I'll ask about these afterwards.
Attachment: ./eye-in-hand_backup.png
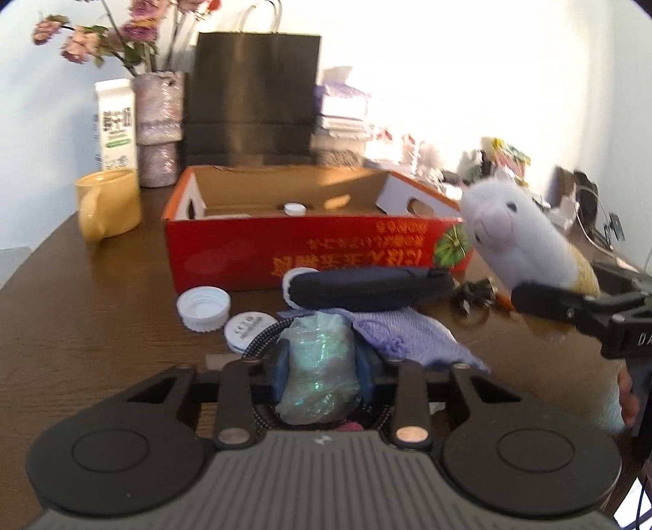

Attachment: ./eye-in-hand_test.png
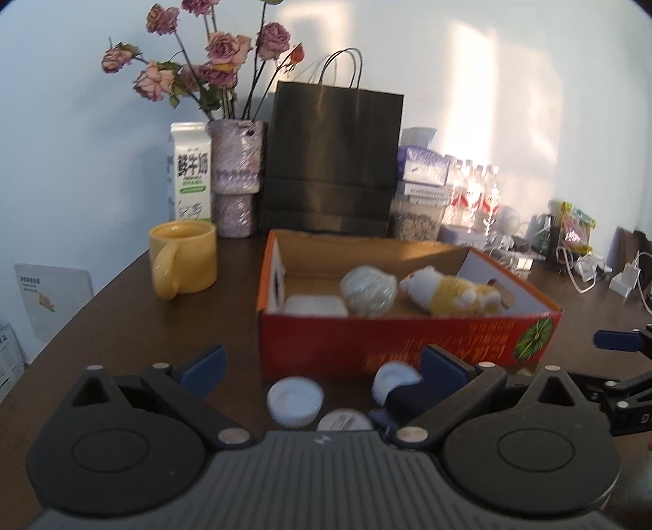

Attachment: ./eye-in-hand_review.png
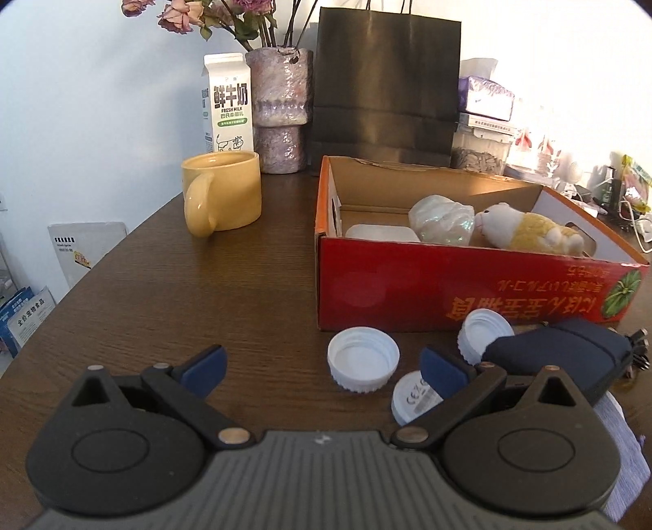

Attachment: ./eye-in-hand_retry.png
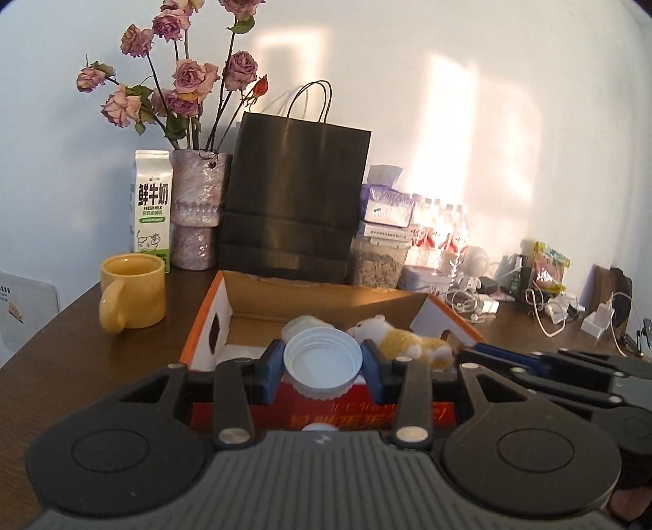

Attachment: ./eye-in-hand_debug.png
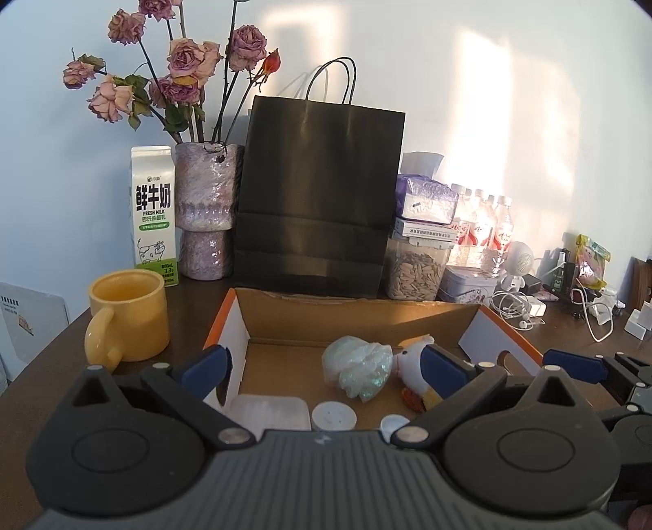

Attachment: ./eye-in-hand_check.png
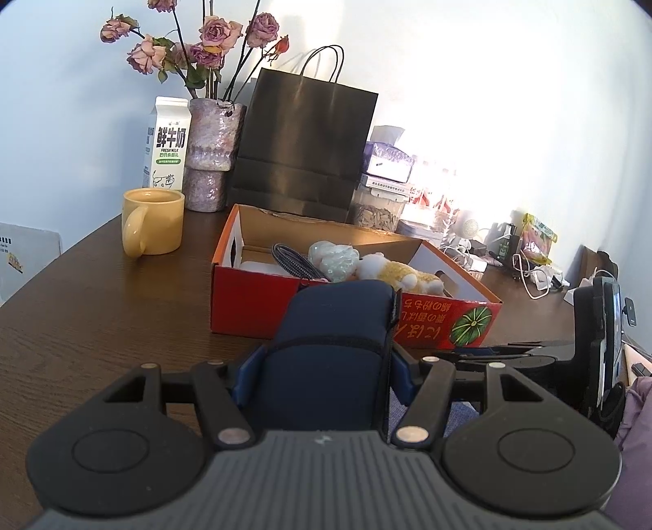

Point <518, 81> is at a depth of 66 cm.
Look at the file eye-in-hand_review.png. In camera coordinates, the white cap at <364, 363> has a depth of 16 cm.
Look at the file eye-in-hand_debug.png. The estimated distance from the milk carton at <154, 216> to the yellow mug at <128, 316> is 22 cm.
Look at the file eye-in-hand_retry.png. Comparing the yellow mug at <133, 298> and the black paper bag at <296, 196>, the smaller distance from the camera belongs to the yellow mug.
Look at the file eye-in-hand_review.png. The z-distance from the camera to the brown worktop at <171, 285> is 25 cm.
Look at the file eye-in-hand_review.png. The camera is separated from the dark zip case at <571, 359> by 12 cm.
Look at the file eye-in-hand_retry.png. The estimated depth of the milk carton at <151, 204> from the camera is 48 cm.
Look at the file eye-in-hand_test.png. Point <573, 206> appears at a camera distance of 71 cm.
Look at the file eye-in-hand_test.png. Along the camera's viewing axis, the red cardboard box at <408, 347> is 25 cm out.
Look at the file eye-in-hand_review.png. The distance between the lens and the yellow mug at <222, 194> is 31 cm.
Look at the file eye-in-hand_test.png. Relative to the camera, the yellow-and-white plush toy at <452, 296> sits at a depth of 33 cm.
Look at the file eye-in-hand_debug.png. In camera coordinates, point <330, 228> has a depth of 50 cm.
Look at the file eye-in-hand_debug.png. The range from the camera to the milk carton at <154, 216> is 42 cm.
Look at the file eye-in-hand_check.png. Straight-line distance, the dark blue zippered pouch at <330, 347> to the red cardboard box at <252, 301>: 16 cm.
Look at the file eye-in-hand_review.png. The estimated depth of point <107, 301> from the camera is 22 cm.
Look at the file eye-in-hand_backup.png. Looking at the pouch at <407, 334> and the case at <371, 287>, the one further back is the case.
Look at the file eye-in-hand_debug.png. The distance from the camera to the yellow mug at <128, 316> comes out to 26 cm.
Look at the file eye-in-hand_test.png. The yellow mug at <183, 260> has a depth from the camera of 35 cm.
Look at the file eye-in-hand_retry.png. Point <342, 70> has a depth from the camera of 59 cm.
